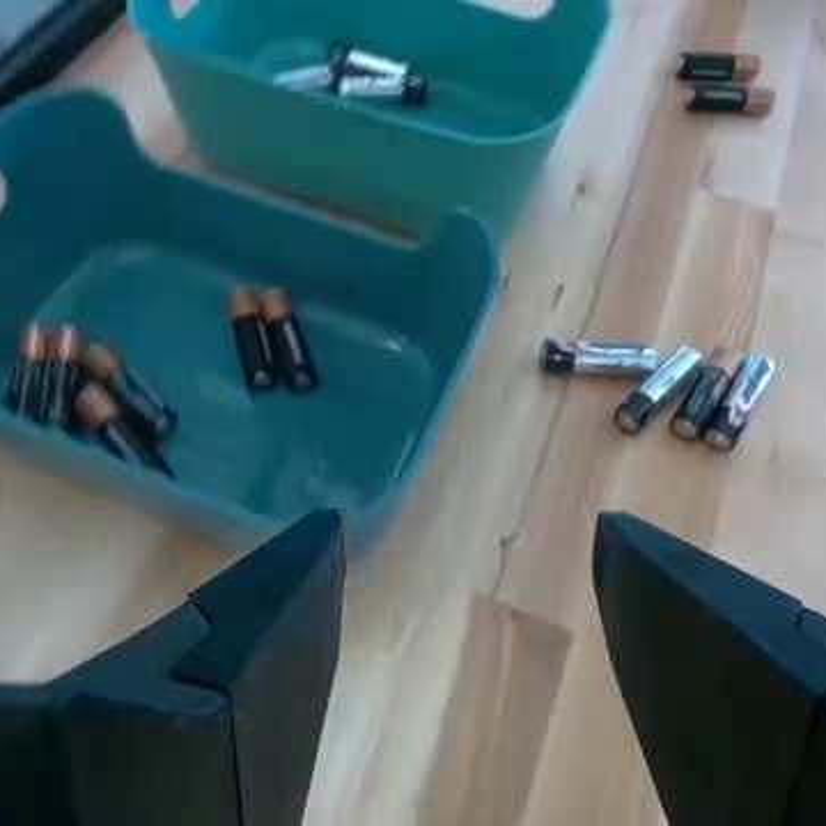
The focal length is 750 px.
estimated depth of the blue bin at pixel (x=118, y=244):
34.5 cm
the silvery-grey battery at pixel (x=673, y=375) horizontal side vs hand:
right
left/right shift for the silver-and-black battery at pixel (x=756, y=375):
right by 14.2 cm
